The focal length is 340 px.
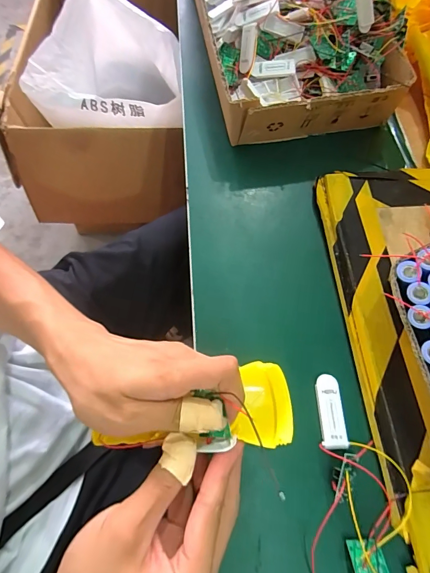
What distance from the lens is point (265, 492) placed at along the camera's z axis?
1.036 feet

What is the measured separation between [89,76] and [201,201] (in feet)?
1.923

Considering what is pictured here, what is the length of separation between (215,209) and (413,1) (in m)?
0.363

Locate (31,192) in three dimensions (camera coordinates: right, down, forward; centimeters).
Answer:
(-42.8, -22.5, 75.6)

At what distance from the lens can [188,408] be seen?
0.243 m

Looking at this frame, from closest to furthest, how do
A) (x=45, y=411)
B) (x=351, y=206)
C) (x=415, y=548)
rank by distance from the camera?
(x=415, y=548), (x=351, y=206), (x=45, y=411)

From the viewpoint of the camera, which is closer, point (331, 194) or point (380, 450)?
point (380, 450)

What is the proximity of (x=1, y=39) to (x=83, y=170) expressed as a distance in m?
1.310

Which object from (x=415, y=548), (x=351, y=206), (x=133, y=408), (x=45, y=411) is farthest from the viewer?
(x=45, y=411)

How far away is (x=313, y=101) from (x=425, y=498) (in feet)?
1.202

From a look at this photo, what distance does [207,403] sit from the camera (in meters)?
0.245

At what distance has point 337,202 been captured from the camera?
1.236ft

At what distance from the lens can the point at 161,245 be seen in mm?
503

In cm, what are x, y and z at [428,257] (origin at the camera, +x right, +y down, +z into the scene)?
(17.4, -2.7, 28.0)

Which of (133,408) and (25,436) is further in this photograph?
(25,436)

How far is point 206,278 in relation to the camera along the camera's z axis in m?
0.363

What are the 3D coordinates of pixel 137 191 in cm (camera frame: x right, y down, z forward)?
(-18.5, -23.3, 77.7)

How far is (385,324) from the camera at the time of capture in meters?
0.340

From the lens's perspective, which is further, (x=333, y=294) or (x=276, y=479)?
(x=333, y=294)

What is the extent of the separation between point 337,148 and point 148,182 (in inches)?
18.71

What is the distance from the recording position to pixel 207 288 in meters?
0.361

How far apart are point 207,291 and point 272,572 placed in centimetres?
22.3

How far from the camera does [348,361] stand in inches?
13.54
